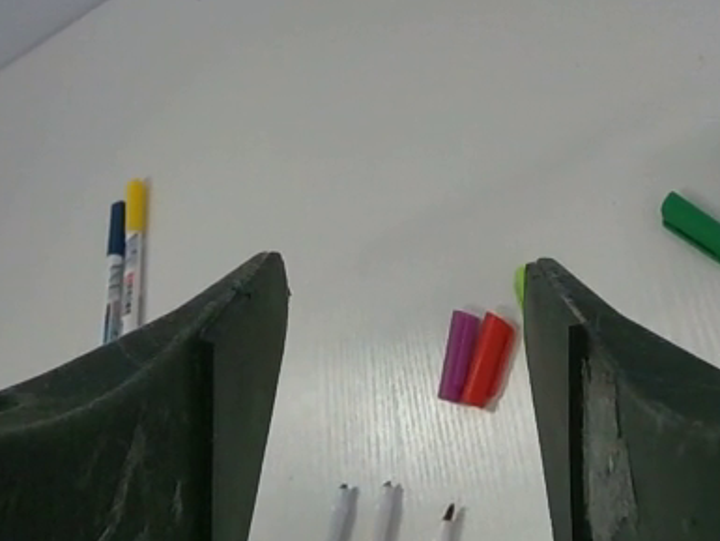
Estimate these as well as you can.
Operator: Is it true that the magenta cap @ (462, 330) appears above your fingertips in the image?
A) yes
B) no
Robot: B
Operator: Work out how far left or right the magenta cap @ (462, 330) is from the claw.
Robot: right 0.016 metres
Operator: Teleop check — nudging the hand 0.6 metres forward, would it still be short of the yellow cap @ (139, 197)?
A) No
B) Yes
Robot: A
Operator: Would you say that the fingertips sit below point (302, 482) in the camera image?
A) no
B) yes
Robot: A
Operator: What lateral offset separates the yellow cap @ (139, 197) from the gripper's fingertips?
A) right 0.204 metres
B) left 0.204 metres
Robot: B
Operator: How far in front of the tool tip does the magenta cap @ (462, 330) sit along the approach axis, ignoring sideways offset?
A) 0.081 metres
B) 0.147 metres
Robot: A
